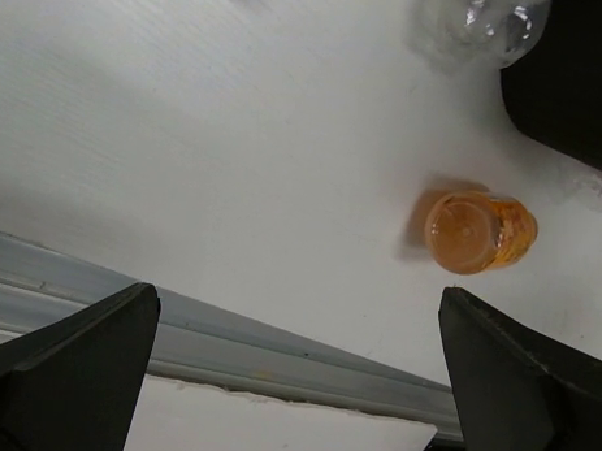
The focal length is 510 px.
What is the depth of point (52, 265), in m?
0.286
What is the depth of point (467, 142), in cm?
41.0
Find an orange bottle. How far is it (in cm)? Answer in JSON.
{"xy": [477, 230], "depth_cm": 37.4}
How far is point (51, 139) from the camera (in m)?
0.255
